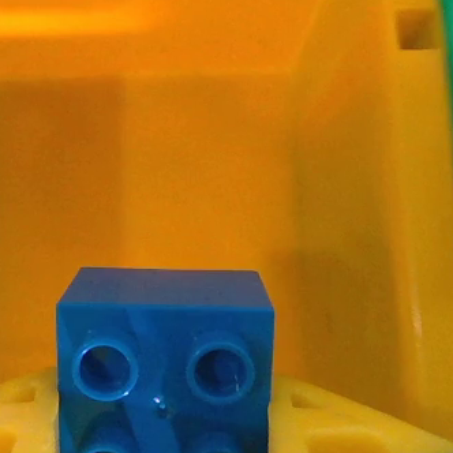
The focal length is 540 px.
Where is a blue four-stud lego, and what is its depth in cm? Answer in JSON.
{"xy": [163, 389], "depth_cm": 7.5}
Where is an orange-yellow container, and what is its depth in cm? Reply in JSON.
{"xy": [134, 17], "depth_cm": 13.2}
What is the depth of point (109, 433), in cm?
7.4
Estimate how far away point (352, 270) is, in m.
0.11
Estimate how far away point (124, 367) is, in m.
0.07
